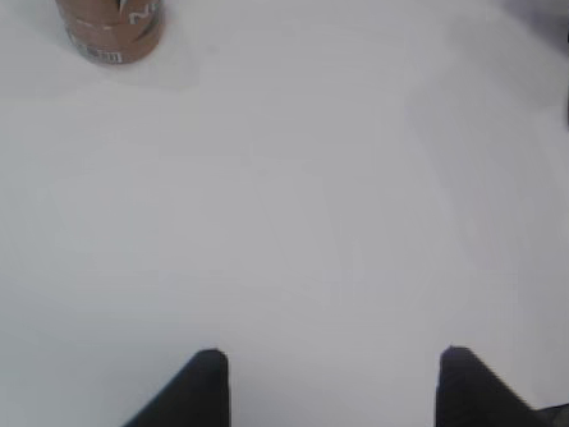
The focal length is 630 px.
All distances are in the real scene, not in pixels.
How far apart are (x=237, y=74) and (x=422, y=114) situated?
12.6 centimetres

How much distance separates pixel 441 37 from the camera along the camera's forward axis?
0.435 meters

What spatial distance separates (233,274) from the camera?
1.239ft

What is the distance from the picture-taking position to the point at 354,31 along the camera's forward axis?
0.423 metres

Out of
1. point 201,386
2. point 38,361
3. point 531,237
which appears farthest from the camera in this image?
point 531,237

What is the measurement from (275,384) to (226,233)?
94mm

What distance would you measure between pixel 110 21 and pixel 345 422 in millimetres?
259

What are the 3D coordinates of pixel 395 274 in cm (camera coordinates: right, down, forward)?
(7.1, 3.9, 39.7)

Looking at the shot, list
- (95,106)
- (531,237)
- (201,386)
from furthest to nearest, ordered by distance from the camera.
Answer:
(531,237) → (95,106) → (201,386)

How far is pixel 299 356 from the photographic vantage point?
0.376 m

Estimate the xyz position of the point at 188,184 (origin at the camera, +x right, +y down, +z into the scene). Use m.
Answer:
(-0.057, -0.017, 0.383)

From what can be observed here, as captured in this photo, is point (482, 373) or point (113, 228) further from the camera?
point (113, 228)

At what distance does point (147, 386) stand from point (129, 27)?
19.6cm

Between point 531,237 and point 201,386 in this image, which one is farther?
point 531,237

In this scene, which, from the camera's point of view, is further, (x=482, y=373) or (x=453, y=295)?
(x=453, y=295)

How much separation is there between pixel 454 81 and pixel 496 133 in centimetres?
4.7

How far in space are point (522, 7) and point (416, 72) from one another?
3.98 inches

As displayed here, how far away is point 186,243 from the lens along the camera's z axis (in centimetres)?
37.6

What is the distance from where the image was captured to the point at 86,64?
38.5 centimetres

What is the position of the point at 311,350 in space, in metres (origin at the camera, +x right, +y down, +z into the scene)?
(0.016, 0.083, 0.378)

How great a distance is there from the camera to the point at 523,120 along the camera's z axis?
1.430 feet

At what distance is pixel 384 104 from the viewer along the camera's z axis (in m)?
0.417

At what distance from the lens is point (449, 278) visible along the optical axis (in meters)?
0.404
